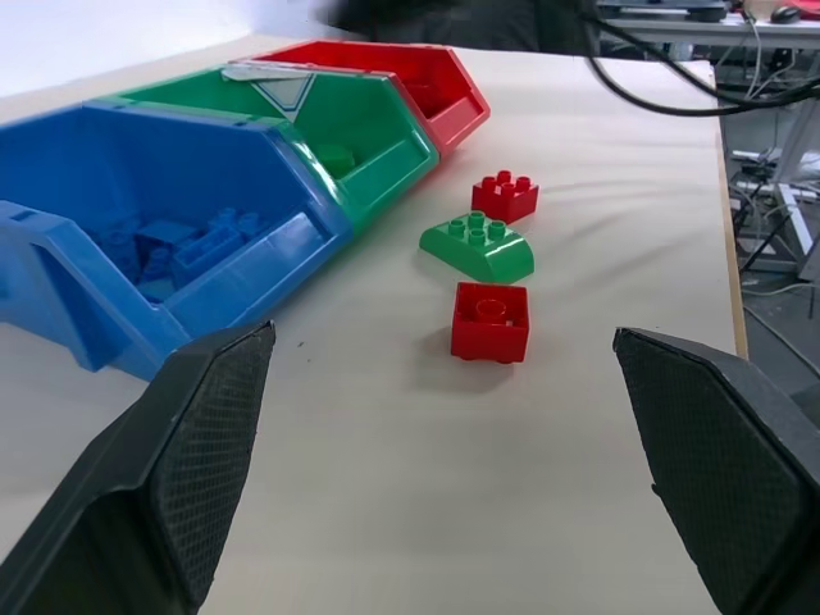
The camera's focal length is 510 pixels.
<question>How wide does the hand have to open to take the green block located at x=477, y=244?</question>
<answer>0.035 m.</answer>
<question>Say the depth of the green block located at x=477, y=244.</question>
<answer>0.271 m.</answer>
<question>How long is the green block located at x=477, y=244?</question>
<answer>0.057 m.</answer>
